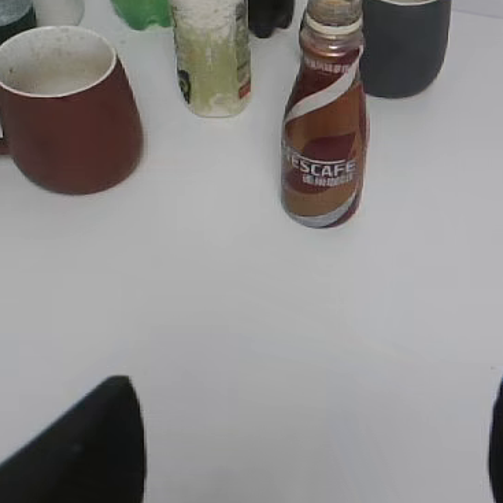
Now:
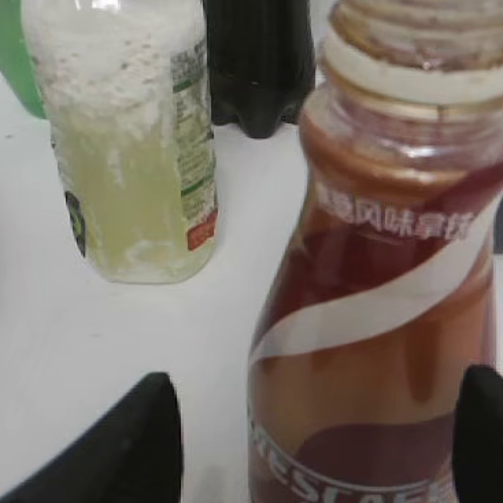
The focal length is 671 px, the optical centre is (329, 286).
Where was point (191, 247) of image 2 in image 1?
[240, 97]
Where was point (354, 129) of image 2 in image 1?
[315, 41]
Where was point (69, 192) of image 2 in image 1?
[182, 70]
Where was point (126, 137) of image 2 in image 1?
[214, 42]
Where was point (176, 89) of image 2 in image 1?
[236, 19]
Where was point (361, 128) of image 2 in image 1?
[317, 41]
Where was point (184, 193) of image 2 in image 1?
[238, 69]
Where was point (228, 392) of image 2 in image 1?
[265, 162]
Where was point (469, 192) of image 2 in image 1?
[347, 58]
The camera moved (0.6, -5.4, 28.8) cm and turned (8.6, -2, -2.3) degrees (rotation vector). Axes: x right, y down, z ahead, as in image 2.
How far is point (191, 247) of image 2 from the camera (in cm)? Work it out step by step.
In image 1: (240, 97)
Lens distortion: small
Without the rotation = (240, 97) rotated by (-8.6, 2, 2.3) degrees = (271, 200)
Disparity in x = 271 − 191 = 80 px
Pixels from centre = 271 − 329 = -58 px
Depth = (focal length × move right − pixels from centre × move ahead) / disparity = (671 × 0.6 − (-58) × 28.8) / 80 = (402.6 − (-1670.4)) / 80 = 2073 / 80 = 25.9 cm
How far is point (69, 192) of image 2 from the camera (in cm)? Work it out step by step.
In image 1: (182, 70)
Lens distortion: small
Without the rotation = (182, 70) rotated by (-8.6, 2, 2.3) degrees = (218, 173)
Disparity in x = 218 − 69 = 149 px
Pixels from centre = 218 − 329 = -111 px
Depth = (focal length × move right − pixels from centre × move ahead) / disparity = (671 × 0.6 − (-111) × 28.8) / 149 = (402.6 − (-3196.8)) / 149 = 3599.4 / 149 = 24.2 cm
